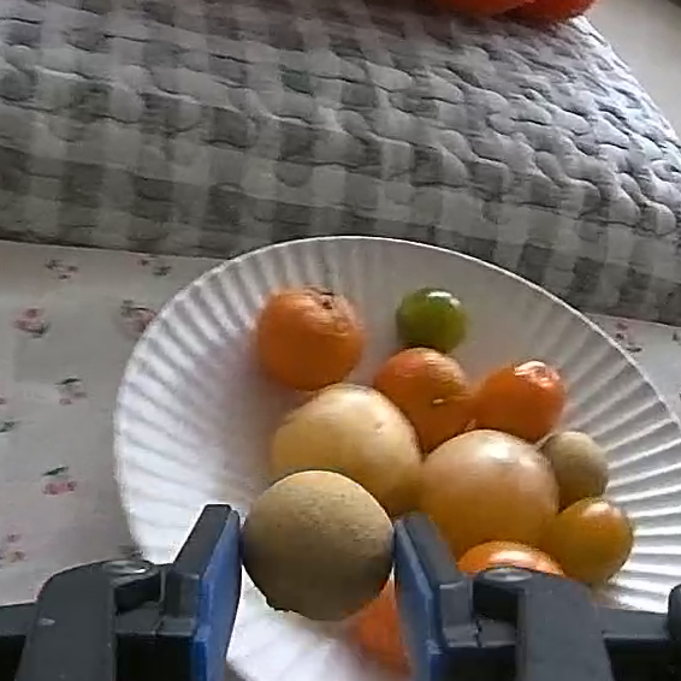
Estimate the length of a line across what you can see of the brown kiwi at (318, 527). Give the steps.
True span ≈ 2.6 cm
Edges: (318, 471), (318, 620)
Span in the image = 620 - 471 = 149 px
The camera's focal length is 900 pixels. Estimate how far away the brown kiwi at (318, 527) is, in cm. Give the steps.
Depth = focal length × true span / span in the image = 900 × 2.6 / 149 = 15.7 cm
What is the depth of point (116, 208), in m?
0.37
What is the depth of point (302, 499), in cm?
14.8
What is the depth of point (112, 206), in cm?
36.9
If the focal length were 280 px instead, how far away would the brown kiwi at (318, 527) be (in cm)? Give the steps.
Depth = focal length × true span / span in the image = 280 × 2.6 / 149 = 4.9 cm
